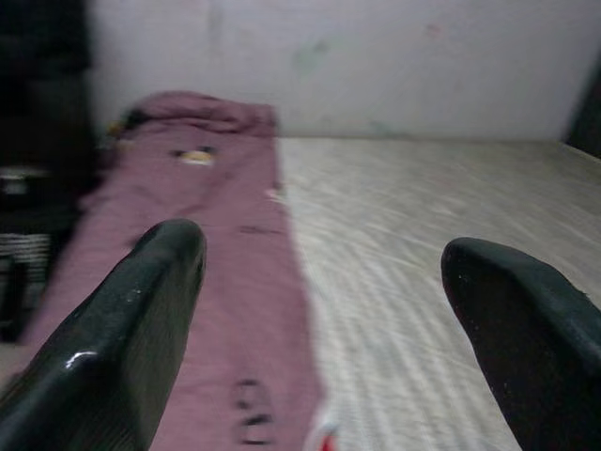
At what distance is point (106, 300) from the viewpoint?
6.4 cm

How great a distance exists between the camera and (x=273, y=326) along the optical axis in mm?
574

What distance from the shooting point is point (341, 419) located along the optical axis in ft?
1.576

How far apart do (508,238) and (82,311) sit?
97.4cm

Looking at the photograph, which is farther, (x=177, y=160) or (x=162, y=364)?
(x=177, y=160)

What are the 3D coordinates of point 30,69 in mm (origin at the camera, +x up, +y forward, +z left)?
(337, 828, 593)

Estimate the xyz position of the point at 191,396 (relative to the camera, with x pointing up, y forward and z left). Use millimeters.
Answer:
(-213, 474, 140)

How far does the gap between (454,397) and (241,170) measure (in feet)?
2.391

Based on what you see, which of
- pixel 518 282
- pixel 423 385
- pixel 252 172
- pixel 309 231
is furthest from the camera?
pixel 252 172

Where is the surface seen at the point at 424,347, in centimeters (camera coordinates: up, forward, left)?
(-19.0, 59.1, -18.9)

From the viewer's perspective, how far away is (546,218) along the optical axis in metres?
1.000

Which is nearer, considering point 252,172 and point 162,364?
point 162,364

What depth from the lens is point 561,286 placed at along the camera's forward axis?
7.0 centimetres

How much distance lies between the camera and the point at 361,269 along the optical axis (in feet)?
2.457

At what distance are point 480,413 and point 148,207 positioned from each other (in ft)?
2.388

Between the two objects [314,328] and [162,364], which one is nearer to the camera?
[162,364]

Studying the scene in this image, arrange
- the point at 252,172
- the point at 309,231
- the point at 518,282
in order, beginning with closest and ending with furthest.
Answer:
the point at 518,282 < the point at 309,231 < the point at 252,172

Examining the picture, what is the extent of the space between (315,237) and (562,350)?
77.3cm

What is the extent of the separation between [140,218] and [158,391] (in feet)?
2.633

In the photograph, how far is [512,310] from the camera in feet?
0.239

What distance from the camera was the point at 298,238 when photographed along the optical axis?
82.5 cm

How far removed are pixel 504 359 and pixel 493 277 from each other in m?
0.016

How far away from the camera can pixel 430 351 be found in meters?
0.582
